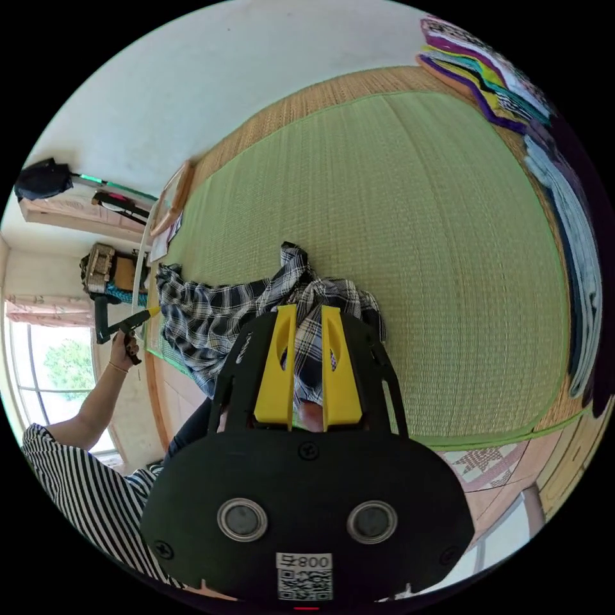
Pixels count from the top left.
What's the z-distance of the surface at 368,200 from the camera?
21.1 cm
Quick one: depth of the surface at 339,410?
6.2 cm
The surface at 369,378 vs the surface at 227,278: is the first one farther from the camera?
no
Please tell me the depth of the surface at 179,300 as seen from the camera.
42.2 cm
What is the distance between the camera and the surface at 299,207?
26.6 cm
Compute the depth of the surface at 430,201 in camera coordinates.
17.0 cm
